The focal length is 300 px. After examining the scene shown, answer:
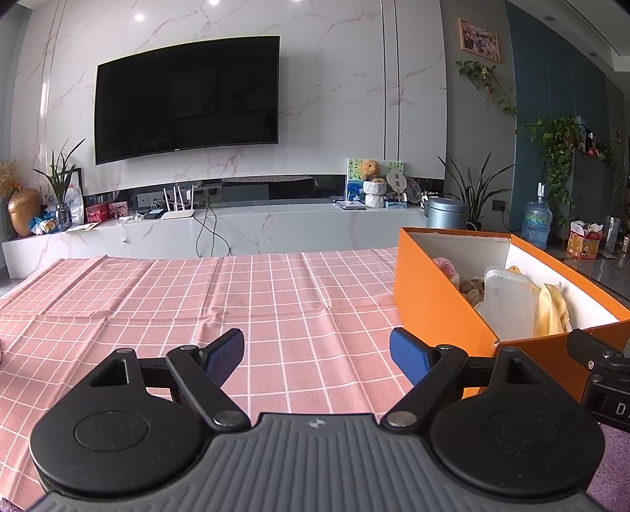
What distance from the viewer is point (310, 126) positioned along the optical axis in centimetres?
167.6

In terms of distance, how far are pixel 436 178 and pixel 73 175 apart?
257.6 centimetres

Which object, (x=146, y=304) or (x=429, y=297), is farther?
(x=146, y=304)

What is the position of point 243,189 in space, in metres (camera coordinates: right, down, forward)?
(-0.460, -0.454, 1.756)

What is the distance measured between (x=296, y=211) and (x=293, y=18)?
1.289m

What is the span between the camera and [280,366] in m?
0.318

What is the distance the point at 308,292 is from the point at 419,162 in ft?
5.629

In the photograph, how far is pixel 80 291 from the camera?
457mm

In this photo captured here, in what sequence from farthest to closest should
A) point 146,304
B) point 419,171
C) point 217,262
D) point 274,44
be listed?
point 419,171 → point 274,44 → point 217,262 → point 146,304

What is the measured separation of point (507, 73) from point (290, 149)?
6.411 feet

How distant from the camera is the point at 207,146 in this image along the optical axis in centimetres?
152.7

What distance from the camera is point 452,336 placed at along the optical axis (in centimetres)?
23.1

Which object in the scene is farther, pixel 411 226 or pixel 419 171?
pixel 419 171

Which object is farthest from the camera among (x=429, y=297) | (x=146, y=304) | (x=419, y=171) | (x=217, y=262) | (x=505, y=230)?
(x=505, y=230)

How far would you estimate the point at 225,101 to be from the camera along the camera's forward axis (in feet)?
4.748

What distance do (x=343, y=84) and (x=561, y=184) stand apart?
6.700ft

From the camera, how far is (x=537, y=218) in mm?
1921

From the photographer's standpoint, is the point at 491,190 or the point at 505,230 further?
the point at 505,230

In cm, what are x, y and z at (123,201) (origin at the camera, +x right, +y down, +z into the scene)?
(-129.0, -40.4, 162.1)

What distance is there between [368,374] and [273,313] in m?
0.178

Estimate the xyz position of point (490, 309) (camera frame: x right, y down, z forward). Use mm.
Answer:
(183, 49, 269)

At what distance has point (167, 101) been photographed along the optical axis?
1.376m

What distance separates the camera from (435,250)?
43.8 centimetres
